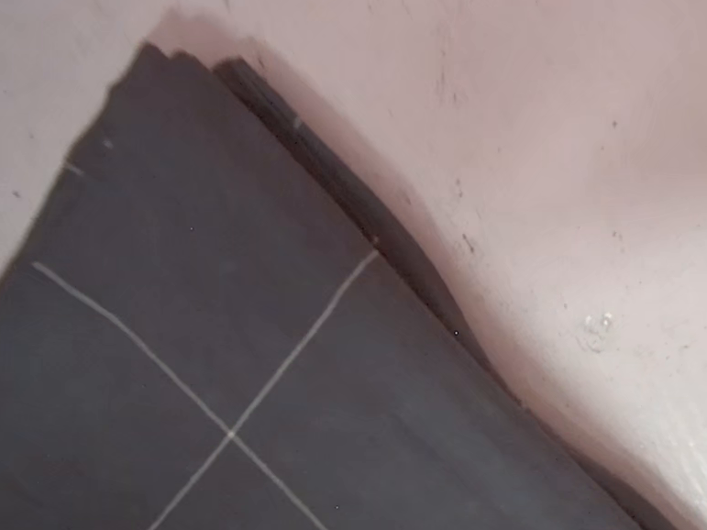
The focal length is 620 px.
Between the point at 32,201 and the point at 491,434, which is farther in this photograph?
the point at 32,201

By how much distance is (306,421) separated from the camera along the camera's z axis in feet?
0.611

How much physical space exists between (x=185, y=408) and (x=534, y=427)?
10.5 cm

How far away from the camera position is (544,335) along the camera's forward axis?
15.9 centimetres

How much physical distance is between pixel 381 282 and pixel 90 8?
0.373 ft

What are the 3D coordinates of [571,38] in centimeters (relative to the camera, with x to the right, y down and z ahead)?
(5.5, -5.4, 15.0)

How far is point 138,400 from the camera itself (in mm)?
205

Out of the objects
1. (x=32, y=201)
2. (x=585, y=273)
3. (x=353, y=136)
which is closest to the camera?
(x=585, y=273)

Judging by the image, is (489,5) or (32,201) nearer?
(489,5)

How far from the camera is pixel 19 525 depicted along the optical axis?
22.8cm

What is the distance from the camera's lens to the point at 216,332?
0.627 feet

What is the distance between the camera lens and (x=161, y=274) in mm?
193

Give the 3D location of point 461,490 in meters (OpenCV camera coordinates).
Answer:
(0.030, 0.058, 0.169)

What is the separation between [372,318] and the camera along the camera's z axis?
0.171m

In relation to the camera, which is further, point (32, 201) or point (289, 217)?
point (32, 201)

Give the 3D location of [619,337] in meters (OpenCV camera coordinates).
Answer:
(0.070, 0.018, 0.151)

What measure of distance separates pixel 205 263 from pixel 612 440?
121 mm

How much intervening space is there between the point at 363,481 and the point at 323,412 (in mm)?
22

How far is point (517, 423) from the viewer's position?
15.5cm

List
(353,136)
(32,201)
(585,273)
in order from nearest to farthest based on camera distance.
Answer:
(585,273), (353,136), (32,201)

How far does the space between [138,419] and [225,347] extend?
3.7 centimetres

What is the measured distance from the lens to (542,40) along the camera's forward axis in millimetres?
153

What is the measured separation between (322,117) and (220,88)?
0.086 ft
